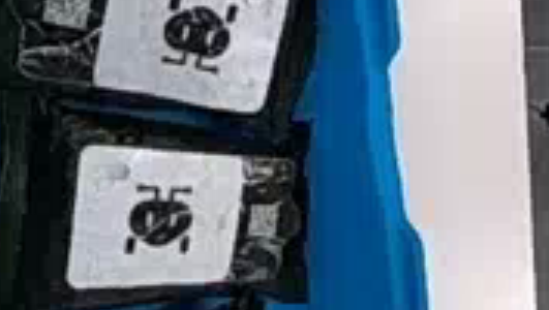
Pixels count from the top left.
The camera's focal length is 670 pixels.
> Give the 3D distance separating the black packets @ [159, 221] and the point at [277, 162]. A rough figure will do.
Approximately 2 inches.
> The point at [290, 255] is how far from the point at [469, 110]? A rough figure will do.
approx 7 inches
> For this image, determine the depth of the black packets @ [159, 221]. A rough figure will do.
About 11 inches.
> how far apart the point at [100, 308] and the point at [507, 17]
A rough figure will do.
Somewhere around 12 inches.
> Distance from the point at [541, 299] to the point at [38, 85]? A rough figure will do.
74 inches or so.
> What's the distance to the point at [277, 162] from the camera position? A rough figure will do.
The depth is 12 inches.
